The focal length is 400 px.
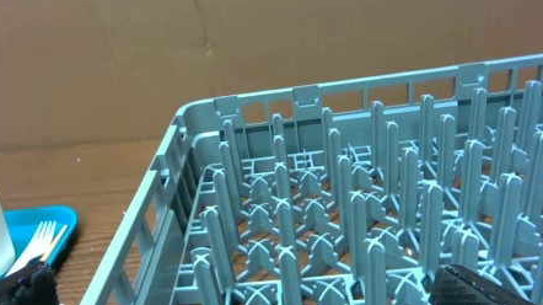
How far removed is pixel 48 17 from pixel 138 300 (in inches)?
19.76

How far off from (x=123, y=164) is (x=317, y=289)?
1.216 ft

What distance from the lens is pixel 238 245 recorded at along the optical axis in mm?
381

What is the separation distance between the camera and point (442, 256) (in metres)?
0.327

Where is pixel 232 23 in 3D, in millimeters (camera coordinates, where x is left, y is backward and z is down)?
(56, -561, -183)

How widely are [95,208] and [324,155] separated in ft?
0.941

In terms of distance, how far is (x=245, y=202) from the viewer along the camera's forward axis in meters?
0.455

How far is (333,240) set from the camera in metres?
0.374

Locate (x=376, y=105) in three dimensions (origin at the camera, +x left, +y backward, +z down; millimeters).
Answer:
(-115, -445, -52)

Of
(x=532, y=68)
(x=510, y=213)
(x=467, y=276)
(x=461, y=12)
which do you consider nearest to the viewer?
(x=467, y=276)

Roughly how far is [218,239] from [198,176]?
172mm

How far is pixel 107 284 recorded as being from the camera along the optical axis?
8.79 inches

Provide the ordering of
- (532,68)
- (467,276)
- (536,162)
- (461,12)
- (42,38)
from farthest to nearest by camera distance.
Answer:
(42,38), (461,12), (532,68), (536,162), (467,276)

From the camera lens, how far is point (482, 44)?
1.828 feet

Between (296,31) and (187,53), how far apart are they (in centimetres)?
16.5

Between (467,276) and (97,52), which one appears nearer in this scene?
(467,276)

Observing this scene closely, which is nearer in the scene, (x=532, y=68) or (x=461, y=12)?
(x=532, y=68)

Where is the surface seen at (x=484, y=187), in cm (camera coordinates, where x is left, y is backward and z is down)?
(-18.9, -36.7, 3.1)

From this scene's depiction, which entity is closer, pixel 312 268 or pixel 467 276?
pixel 467 276

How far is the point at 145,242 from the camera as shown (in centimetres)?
28.8

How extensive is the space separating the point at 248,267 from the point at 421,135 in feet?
0.804

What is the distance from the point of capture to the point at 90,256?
40.0 centimetres

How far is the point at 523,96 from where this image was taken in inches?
17.30
